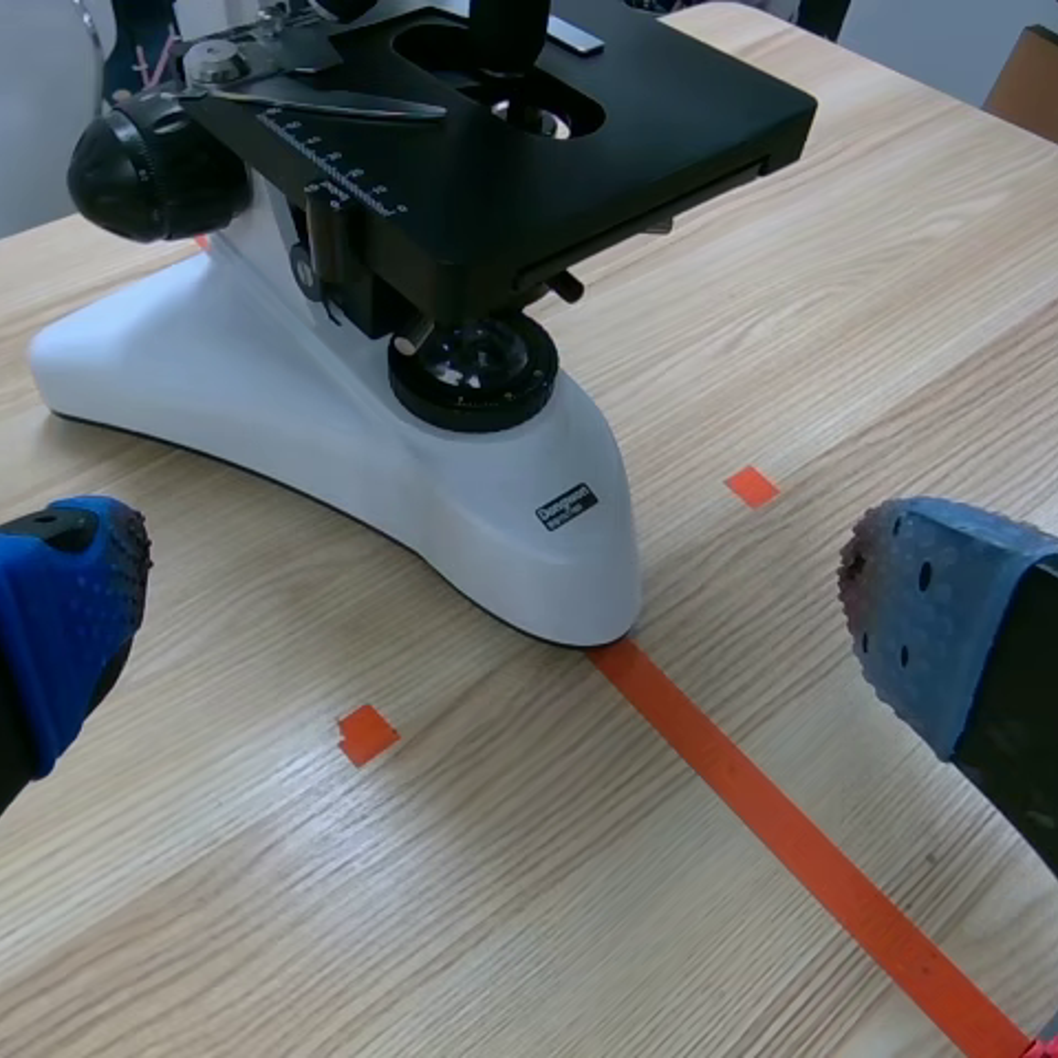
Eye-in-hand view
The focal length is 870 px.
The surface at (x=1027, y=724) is 22 centimeters above the table.
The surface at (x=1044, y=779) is 22 centimeters above the table.
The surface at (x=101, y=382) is 4 centimeters above the table.
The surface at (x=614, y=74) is 19 centimeters above the table.
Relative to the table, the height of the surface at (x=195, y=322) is 6 centimeters.
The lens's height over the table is 30 centimeters.
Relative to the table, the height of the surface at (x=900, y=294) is 0 centimeters.
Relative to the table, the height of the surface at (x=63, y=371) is 3 centimeters.
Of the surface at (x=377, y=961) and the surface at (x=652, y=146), the surface at (x=377, y=961) is lower.
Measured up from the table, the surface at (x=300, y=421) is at 5 centimeters.
